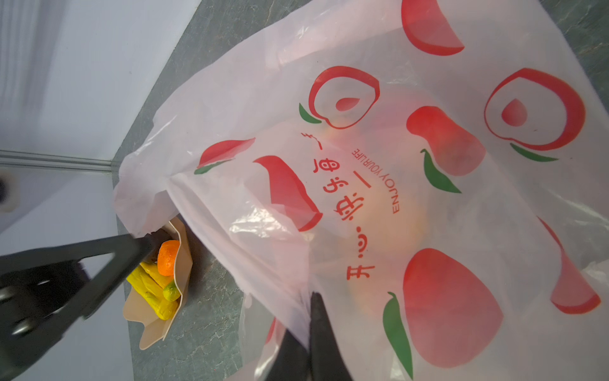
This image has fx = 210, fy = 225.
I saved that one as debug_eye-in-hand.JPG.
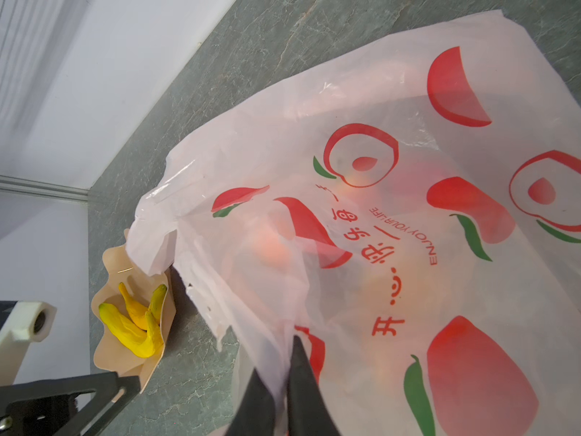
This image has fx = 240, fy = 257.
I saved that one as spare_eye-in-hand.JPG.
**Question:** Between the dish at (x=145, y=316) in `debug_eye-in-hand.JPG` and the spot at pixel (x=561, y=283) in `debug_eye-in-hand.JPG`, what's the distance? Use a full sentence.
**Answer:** Measured point to point, the dish at (x=145, y=316) in `debug_eye-in-hand.JPG` and the spot at pixel (x=561, y=283) in `debug_eye-in-hand.JPG` are 58.8 cm apart.

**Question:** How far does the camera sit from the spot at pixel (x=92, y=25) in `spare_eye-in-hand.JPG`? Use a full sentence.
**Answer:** Relative to the camera, the spot at pixel (x=92, y=25) in `spare_eye-in-hand.JPG` sits at a depth of 41.9 cm.

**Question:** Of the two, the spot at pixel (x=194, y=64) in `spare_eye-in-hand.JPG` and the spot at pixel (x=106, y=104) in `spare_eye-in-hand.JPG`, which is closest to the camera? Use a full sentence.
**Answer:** Depth-wise, of the spot at pixel (x=194, y=64) in `spare_eye-in-hand.JPG` and the spot at pixel (x=106, y=104) in `spare_eye-in-hand.JPG`, the nearer is the spot at pixel (x=194, y=64) in `spare_eye-in-hand.JPG`.

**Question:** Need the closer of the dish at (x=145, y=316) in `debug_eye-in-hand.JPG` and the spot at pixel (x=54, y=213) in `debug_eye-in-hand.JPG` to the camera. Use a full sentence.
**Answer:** Of the dish at (x=145, y=316) in `debug_eye-in-hand.JPG` and the spot at pixel (x=54, y=213) in `debug_eye-in-hand.JPG`, the shallower in depth is the dish at (x=145, y=316) in `debug_eye-in-hand.JPG`.

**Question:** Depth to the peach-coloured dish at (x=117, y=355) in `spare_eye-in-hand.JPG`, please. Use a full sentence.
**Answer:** In camera coordinates, the peach-coloured dish at (x=117, y=355) in `spare_eye-in-hand.JPG` has a depth of 44.4 cm.

